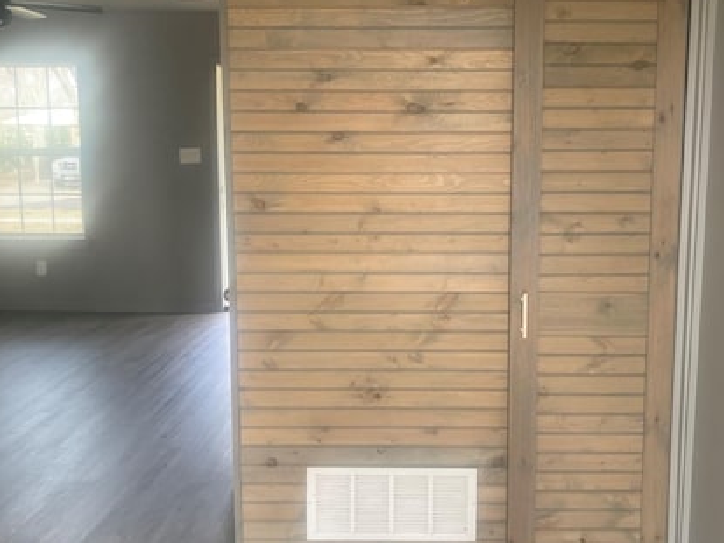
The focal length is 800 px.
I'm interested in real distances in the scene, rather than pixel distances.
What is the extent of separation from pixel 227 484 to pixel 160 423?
92 centimetres

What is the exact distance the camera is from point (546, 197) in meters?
2.39

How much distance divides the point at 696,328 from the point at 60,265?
5817 mm

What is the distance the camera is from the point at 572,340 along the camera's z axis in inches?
96.8

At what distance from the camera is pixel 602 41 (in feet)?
7.61

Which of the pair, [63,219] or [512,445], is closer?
[512,445]

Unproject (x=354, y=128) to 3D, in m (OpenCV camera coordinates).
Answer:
(-0.02, -0.44, 2.44)

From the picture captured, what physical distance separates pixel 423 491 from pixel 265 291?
0.82 m

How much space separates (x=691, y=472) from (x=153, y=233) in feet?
17.3

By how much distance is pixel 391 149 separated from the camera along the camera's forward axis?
2.44 m

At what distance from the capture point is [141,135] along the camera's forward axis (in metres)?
6.68

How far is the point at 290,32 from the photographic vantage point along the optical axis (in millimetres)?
2411

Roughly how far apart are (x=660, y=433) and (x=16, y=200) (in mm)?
6043

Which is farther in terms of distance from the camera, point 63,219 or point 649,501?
point 63,219

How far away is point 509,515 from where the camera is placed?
255 cm

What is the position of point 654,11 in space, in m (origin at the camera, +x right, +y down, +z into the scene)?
(0.86, -0.76, 2.29)

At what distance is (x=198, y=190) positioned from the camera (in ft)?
22.1

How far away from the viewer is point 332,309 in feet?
8.29

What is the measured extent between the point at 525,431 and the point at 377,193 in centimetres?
88

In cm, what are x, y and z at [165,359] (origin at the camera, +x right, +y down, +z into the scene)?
(-132, 59, 548)

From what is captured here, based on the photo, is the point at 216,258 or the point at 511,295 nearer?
the point at 511,295
